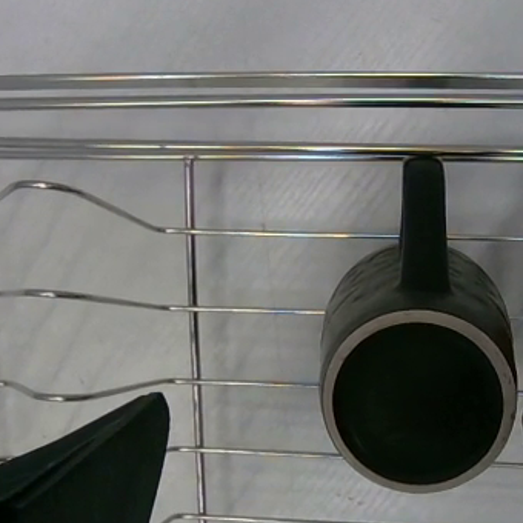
Question: To reach the dark mug, does the rack @ column 173, row 93 need to go left or right, judging by the image?
Answer: right

Question: To get to the rack @ column 173, row 93, does the dark mug need to travel up or down in the frame?
Answer: up

Question: Camera-relative depth: does the dark mug move closer or farther to get to the rack @ column 173, row 93?
Answer: farther

